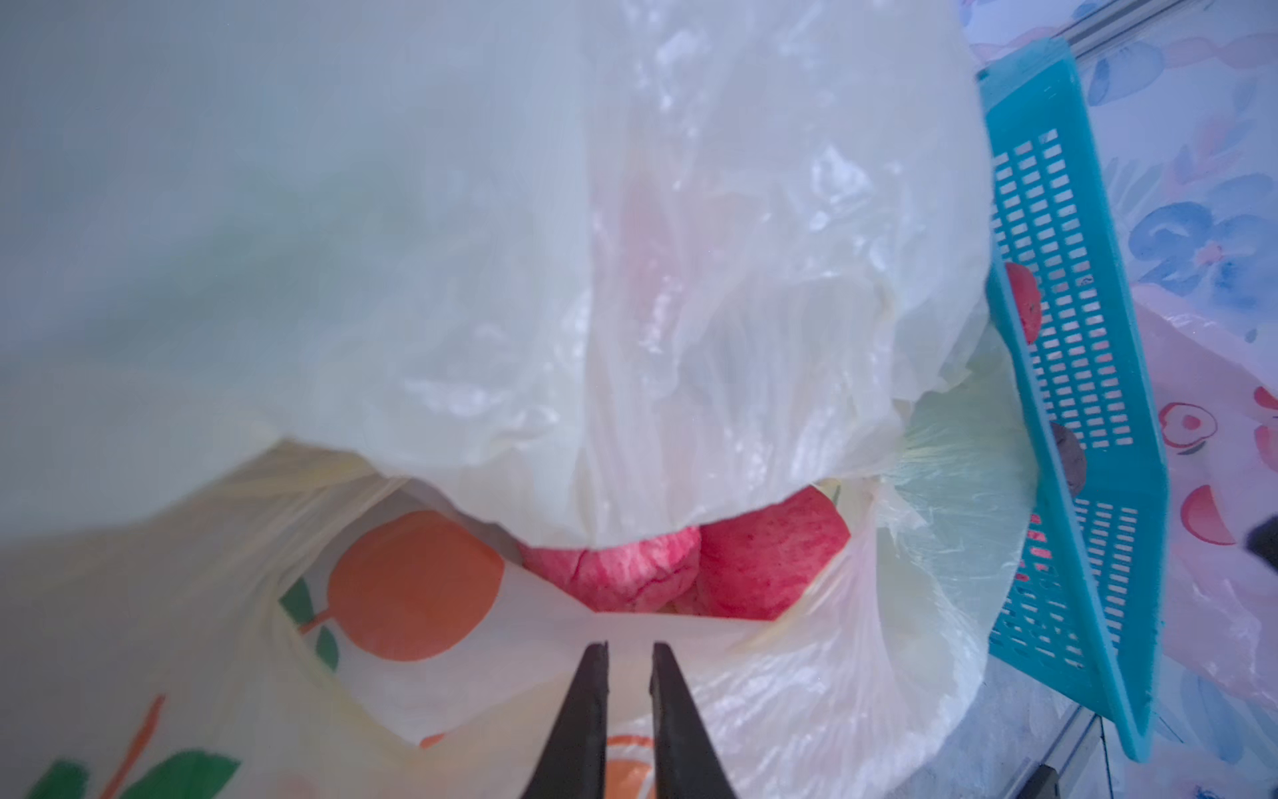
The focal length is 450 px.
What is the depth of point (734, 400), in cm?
7.6
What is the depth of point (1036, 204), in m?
0.345
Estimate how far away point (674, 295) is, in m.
0.067
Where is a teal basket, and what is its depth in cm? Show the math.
Position in the image: (1075, 628)
Opposite edges: (1070, 53), (1081, 704)
Apparent span = sqrt((1081 - 1070)^2 + (704 - 53)^2) = 651 px
True span: about 37.0 cm
Depth = focal length * true span / apparent span = 450 * 37.0 / 651 = 25.6 cm
